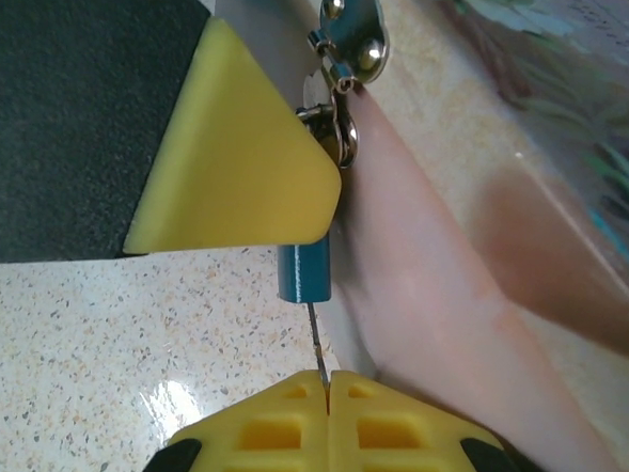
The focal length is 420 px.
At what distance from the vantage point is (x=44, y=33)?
1.82 inches

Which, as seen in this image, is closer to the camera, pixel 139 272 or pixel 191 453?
pixel 191 453

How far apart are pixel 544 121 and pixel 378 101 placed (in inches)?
1.17

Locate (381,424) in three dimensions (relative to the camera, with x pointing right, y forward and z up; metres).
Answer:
(0.012, 0.072, -0.033)

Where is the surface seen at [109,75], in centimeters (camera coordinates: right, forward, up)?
(-2.4, 5.0, 1.9)

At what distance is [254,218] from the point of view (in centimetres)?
6.7

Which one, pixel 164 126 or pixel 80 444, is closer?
pixel 164 126

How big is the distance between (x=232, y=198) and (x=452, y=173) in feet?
0.104

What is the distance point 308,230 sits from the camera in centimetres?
7.7

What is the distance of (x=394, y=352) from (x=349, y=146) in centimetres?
4.5

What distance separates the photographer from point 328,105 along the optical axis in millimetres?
86

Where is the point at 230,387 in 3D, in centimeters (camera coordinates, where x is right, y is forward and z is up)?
(-4.3, 21.3, -7.7)

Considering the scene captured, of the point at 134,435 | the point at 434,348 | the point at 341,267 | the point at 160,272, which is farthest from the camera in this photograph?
the point at 160,272

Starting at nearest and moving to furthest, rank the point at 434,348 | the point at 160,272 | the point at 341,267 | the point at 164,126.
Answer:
the point at 164,126, the point at 434,348, the point at 341,267, the point at 160,272

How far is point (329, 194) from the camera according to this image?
7.9 centimetres

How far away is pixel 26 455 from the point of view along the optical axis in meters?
0.225

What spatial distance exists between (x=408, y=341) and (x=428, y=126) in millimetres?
42

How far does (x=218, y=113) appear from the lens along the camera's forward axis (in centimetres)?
5.6

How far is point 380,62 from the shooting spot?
0.068 meters

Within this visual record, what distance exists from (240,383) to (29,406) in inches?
5.07

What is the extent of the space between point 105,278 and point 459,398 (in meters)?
0.246

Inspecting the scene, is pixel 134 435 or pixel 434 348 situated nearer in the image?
pixel 434 348

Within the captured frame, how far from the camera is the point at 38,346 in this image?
0.252 meters
